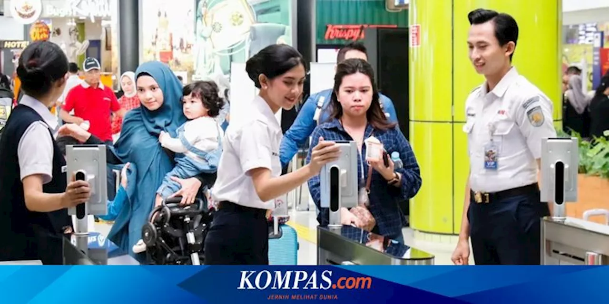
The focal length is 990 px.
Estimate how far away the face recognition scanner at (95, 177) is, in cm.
311.1
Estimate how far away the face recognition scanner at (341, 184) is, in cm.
318.8
